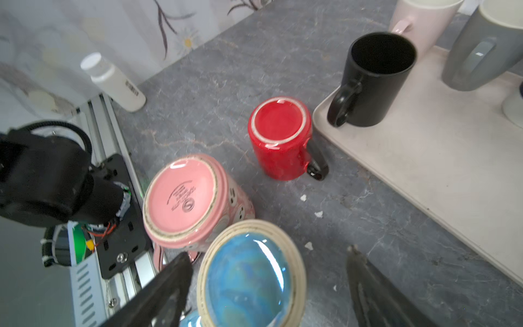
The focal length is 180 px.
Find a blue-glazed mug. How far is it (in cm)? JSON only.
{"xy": [251, 276], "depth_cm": 13.8}
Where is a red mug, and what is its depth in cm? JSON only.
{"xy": [287, 152], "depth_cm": 22.7}
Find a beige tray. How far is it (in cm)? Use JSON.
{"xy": [444, 148], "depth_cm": 26.7}
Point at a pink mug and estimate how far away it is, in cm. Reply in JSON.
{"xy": [195, 201], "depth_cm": 17.5}
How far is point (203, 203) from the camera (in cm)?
17.1
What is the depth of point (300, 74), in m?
0.397
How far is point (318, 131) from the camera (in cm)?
31.5
